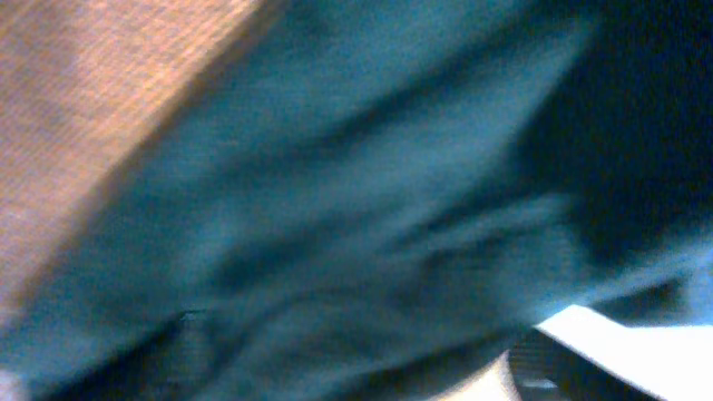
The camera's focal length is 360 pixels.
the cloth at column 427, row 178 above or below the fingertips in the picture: above
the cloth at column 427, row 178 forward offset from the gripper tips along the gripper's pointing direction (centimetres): 2.1
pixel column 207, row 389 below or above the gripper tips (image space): below
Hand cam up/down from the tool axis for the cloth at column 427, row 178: up
